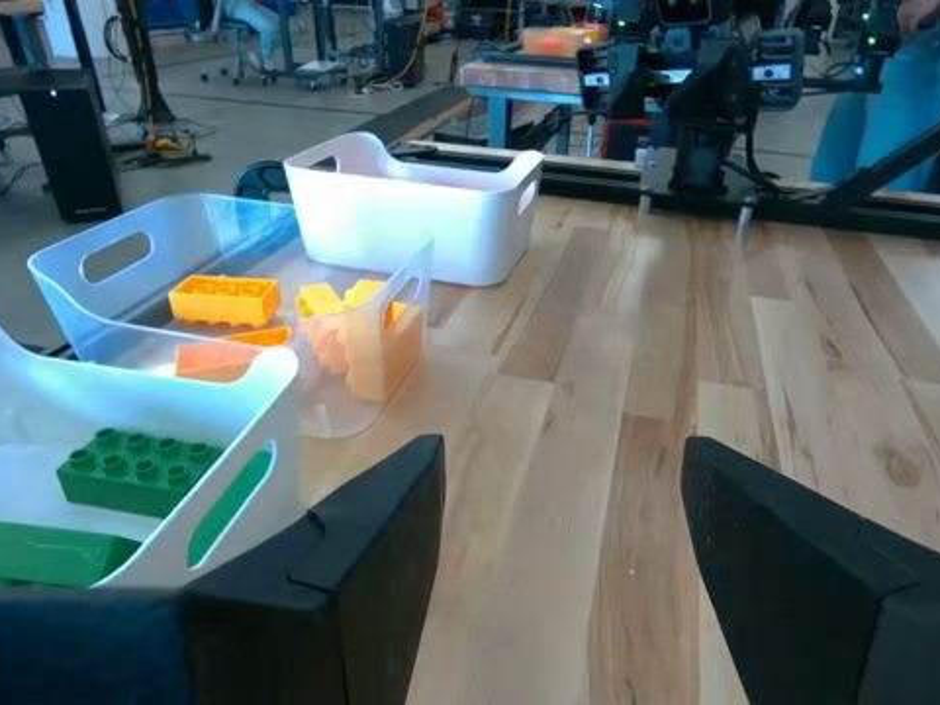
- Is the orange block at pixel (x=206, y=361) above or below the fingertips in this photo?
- above
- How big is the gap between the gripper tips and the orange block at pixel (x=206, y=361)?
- ~11 inches
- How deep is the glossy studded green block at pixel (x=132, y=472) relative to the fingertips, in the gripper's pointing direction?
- ~6 inches
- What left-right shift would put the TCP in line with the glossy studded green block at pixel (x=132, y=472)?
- left: 7 inches
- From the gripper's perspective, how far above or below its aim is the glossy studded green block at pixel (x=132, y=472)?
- down: 4 inches
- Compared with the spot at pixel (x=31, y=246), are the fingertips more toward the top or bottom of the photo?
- bottom
